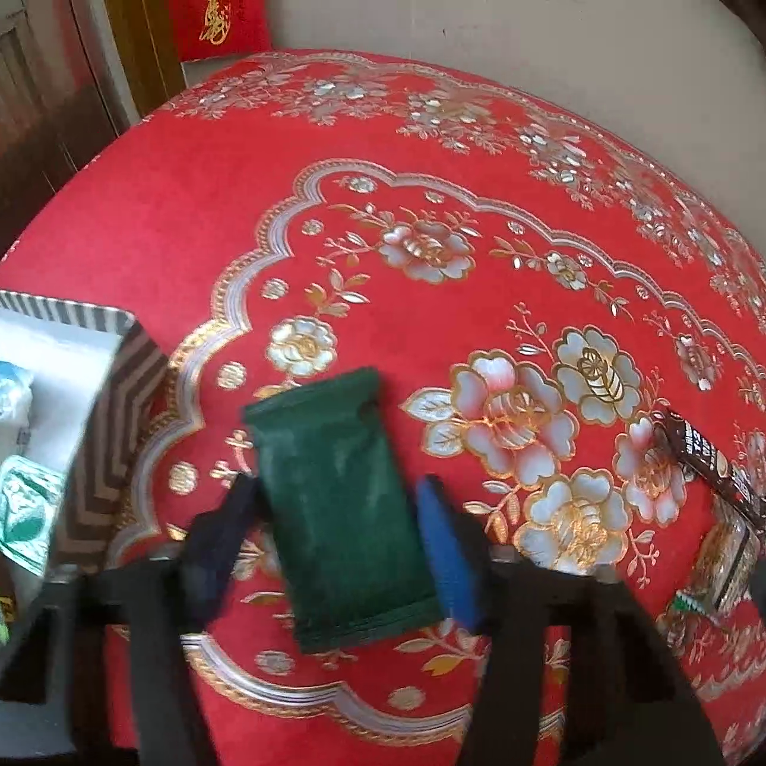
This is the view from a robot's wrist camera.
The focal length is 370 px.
Looking at the picture, would you say the dark green packet is left or right of the snack box located at (100, 410)? -> Right.
Is the dark green packet narrow enough for the robot's fingers, which open to 2.5 cm? -> No.
